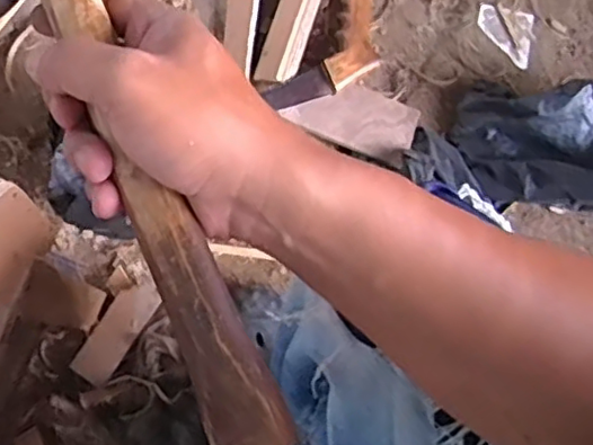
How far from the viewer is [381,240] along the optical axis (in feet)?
0.901

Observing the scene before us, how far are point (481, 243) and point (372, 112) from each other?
0.562 m

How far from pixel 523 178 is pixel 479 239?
550 millimetres

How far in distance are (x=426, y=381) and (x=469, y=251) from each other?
0.061 metres

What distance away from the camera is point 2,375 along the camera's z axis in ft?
2.330

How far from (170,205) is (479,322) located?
12.9cm

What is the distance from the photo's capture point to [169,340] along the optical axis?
0.756 metres

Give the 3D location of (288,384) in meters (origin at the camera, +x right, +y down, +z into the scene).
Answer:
(-0.006, 0.094, 0.435)

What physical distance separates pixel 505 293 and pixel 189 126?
13.8cm

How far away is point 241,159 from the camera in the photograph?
0.259m

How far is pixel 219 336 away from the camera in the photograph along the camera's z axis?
0.885 ft

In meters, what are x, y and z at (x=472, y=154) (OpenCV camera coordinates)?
(0.206, -0.084, 0.828)

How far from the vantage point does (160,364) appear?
76.0 cm

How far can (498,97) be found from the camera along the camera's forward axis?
82.3 cm

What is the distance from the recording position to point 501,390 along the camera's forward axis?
296 mm

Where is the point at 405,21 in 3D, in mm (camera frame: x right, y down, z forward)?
(138, -259, 872)

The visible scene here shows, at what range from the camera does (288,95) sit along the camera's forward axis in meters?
0.798
